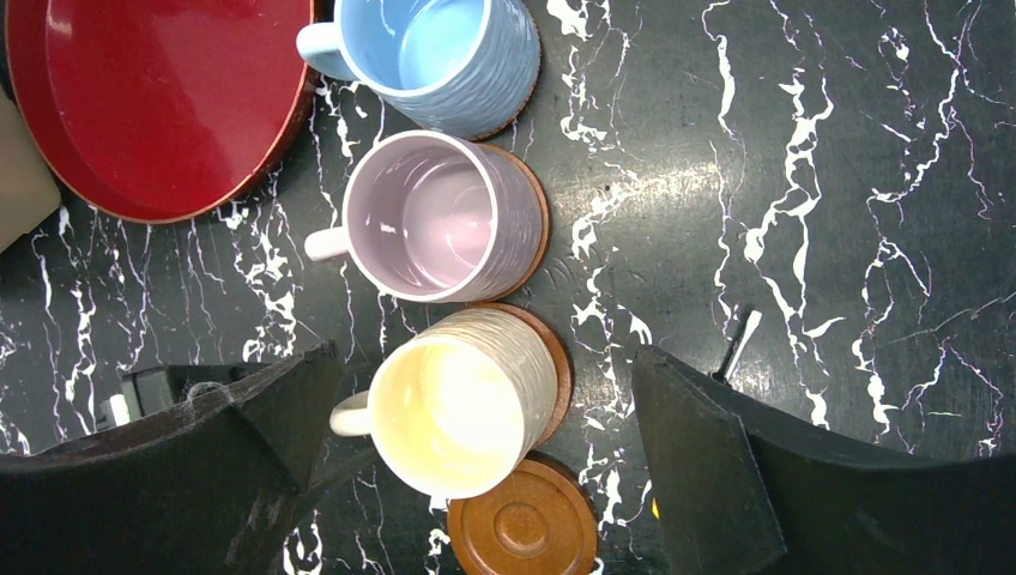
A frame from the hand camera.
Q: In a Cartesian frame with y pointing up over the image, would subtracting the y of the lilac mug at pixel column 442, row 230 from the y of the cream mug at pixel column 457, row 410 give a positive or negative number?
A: negative
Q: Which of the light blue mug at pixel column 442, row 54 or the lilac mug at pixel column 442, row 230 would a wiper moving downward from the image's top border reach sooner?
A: the light blue mug
